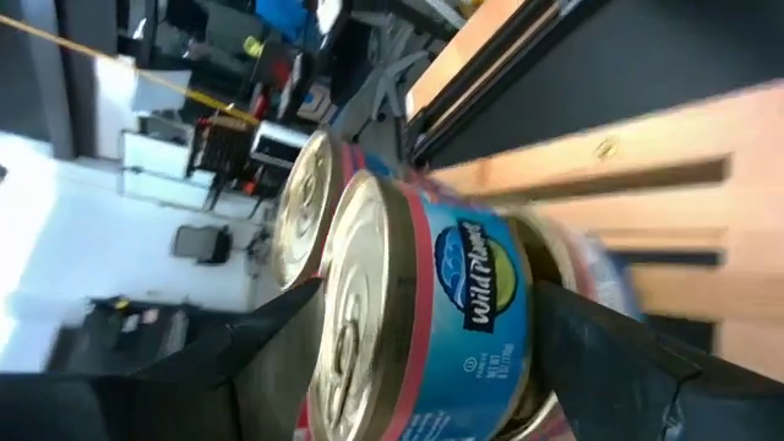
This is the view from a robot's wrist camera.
Please say if the tin lid near column 309, row 196 is on the left or right of the tool. -> Left.
How much more forward travel do the fingers need to be level with the tin lid near column 309, row 196? No need to be exact. -> 4 in.
